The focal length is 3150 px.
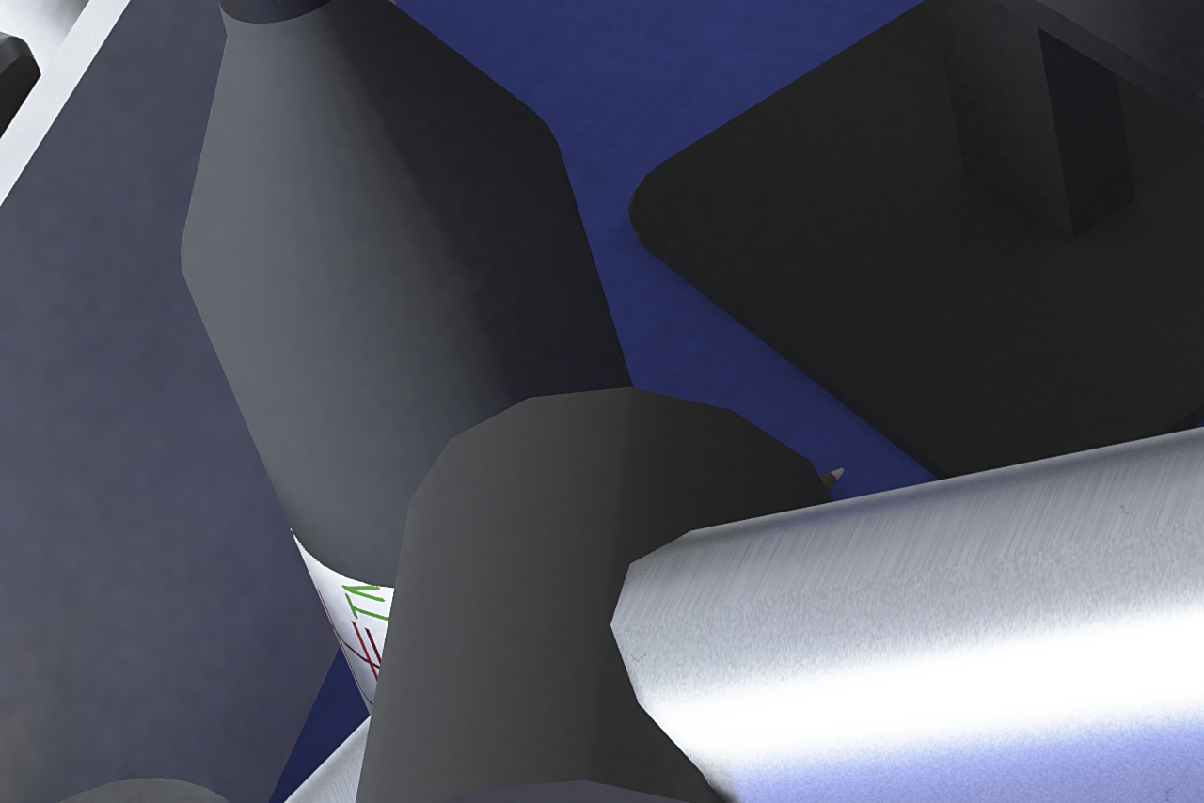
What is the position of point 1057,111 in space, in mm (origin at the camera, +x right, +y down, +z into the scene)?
(136, -87, 943)

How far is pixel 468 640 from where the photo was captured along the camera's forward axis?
1.807 ft

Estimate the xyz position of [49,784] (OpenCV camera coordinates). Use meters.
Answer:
(-0.138, 0.095, 0.784)

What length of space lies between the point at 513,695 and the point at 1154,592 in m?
0.121

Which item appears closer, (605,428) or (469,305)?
(605,428)

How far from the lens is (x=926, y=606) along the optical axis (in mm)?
495

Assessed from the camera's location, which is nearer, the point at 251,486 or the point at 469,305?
the point at 469,305

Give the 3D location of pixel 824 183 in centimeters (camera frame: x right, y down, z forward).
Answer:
(7.2, -7.1, 102.3)

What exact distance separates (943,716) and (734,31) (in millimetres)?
647

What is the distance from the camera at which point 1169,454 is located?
482mm

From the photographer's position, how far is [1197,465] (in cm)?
47.4

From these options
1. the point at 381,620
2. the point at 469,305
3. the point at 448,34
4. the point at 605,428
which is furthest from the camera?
the point at 448,34

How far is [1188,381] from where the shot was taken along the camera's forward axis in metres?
0.918

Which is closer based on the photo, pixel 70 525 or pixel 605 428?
pixel 605 428

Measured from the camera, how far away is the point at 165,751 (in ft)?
2.750

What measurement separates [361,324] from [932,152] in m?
0.395

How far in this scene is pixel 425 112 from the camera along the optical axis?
66.3 centimetres

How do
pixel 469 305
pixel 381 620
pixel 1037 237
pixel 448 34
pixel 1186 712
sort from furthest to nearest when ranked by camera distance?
pixel 448 34
pixel 1037 237
pixel 381 620
pixel 469 305
pixel 1186 712

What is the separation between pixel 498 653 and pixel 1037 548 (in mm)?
106

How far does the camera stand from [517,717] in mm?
531

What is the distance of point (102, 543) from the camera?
31.63 inches

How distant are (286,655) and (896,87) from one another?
299 mm

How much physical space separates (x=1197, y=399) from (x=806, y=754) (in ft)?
1.412
